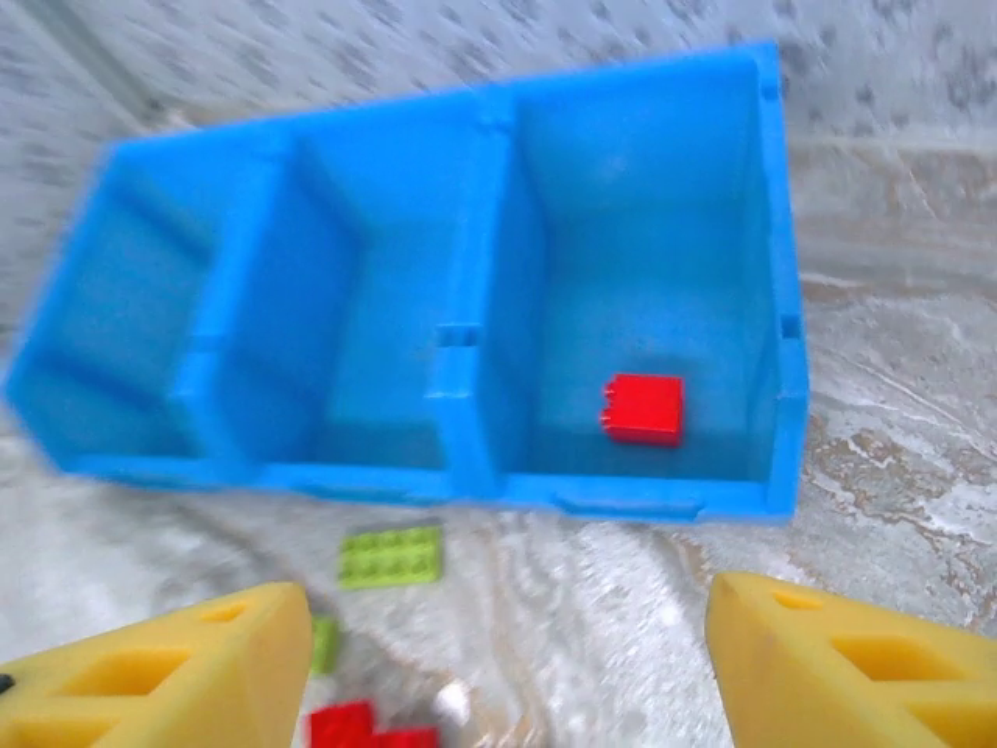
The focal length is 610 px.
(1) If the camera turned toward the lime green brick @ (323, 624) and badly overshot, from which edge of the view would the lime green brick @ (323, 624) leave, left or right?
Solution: Right.
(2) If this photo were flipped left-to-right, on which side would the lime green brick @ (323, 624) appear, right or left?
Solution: Right.
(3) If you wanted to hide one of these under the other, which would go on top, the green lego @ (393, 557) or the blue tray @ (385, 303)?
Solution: The blue tray.
